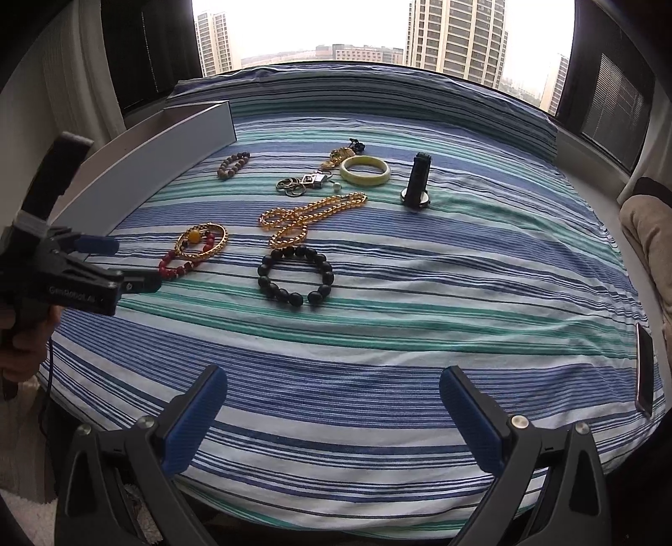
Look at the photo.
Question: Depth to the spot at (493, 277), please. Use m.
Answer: Along the camera's viewing axis, the spot at (493, 277) is 0.234 m out.

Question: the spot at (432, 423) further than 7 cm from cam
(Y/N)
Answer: Y

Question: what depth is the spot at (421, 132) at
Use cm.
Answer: The z-distance from the camera to the spot at (421, 132) is 47.6 cm.

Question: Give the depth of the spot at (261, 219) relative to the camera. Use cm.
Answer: The estimated depth of the spot at (261, 219) from the camera is 28.5 cm.

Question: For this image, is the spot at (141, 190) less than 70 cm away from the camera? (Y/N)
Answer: Y

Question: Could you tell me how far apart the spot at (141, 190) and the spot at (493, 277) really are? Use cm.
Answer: Between the spot at (141, 190) and the spot at (493, 277), the distance is 50.1 cm.

